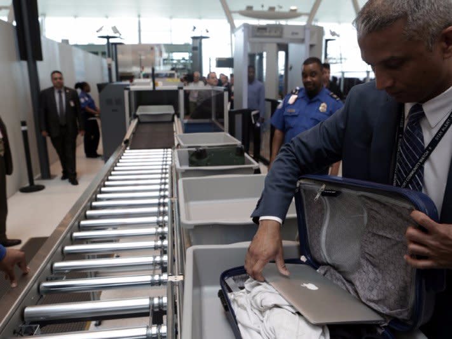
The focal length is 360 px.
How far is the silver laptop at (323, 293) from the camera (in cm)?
89.6
